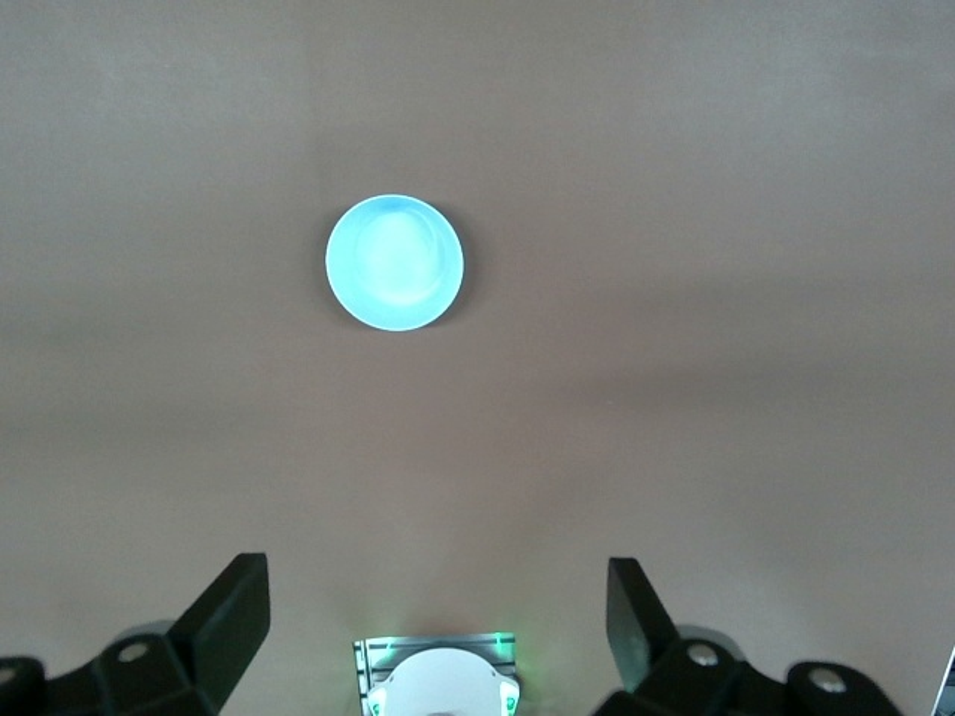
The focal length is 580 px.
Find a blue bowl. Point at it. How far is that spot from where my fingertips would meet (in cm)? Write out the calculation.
Where the fingertips would meet: at (443, 570), depth ≈ 16.4 cm
Blue bowl: at (393, 257), depth ≈ 54.6 cm
Forward = object depth - fingertip depth = 54.6 - 16.4 = 38.2 cm
Right of the fingertips ≈ -7.2 cm
Down from the fingertips ≈ -15.7 cm
Total distance = sqrt(forward^2 + right^2 + down^2) = sqrt(38.2^2 + (-7.2)^2 + (-15.7)^2) = 41.9 cm
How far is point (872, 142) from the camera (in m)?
0.53
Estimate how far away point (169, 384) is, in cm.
57.8
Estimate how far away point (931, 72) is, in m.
0.51
